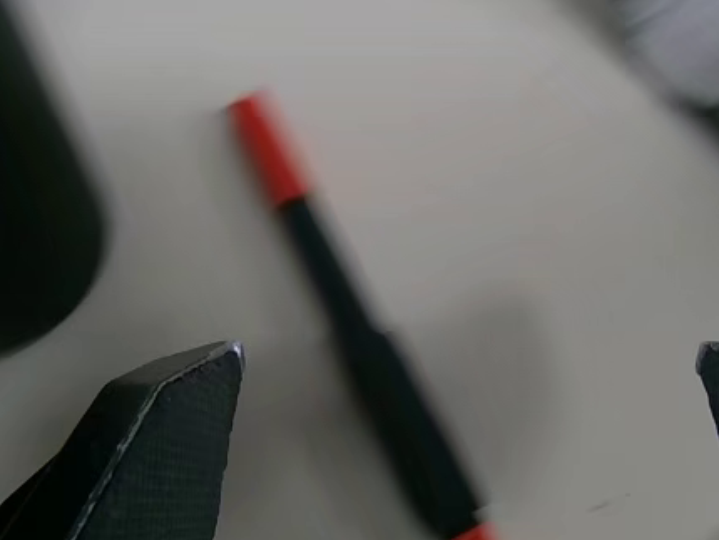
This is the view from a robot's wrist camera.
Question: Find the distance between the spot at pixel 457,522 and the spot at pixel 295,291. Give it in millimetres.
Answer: 58 mm

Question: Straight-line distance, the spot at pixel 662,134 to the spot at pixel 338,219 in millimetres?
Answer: 91 mm

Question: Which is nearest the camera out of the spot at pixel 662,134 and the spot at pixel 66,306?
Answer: the spot at pixel 66,306

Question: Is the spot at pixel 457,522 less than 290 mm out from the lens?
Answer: yes

